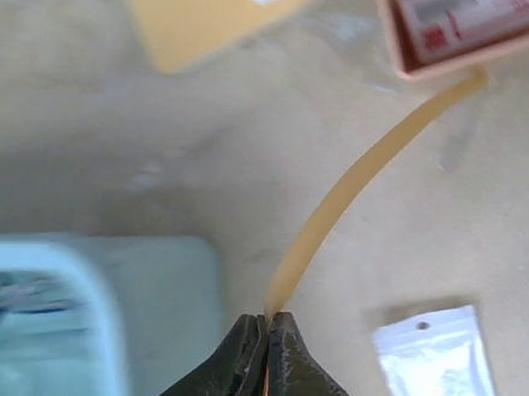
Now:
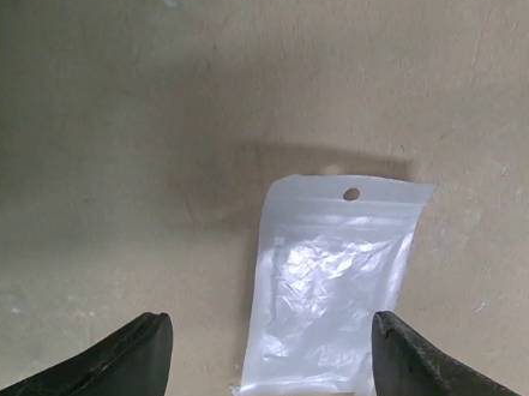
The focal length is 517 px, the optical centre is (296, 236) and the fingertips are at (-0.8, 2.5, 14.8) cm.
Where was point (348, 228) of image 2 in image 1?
[433, 345]
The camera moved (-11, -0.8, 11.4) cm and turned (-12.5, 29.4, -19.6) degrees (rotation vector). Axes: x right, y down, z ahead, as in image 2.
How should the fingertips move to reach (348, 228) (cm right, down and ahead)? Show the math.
In image 1: (433, 345)
Lens distortion: small
Without the rotation = (433, 345) rotated by (12.5, -29.4, 19.6) degrees = (141, 224)
Shift in x = 141 - 348 = -207 px
Pixels from centre = 141 - 296 = -155 px
Depth = (focal length * move right - pixels from centre * move ahead) / shift = (517 * (-11) - (-155) * 11.4) / (-207) = (-5687 - (-1767)) / (-207) = -3920 / (-207) = 18.9 cm
Right of the camera = (x - centre x) * depth / focal length = (348 - 296) * 18.9 / 517 = 1.9 cm
Down from the camera = (y - centre y) * depth / focal length = (228 - 236) * 18.9 / 517 = -0.3 cm
From the fingertips = (right, down, depth) - fingertips = (1.9, -0.3, 18.9) - (-0.8, 2.5, 14.8) = (2.7, -2.8, 4.1) cm
Between the fingers? no
